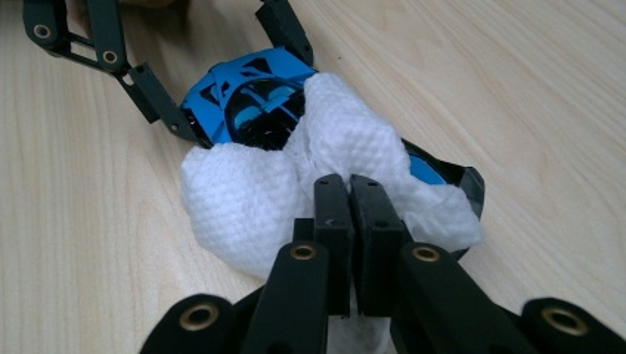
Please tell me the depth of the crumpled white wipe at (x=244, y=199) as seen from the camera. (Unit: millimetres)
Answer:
95
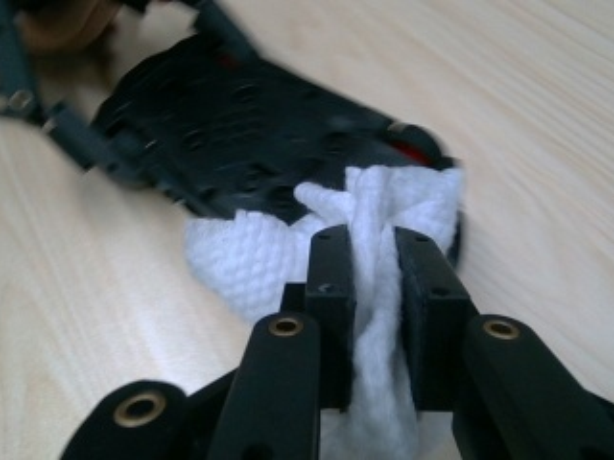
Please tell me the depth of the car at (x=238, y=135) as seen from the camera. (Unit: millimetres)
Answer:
156
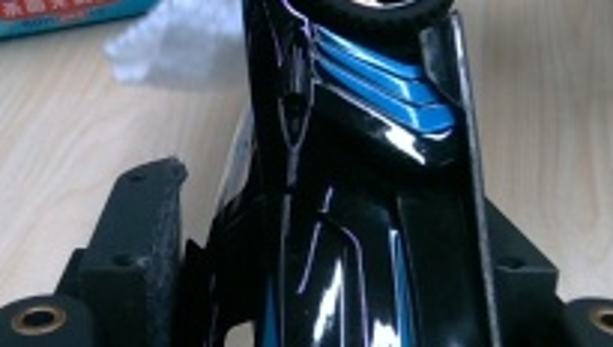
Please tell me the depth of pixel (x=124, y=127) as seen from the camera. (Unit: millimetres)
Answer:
251
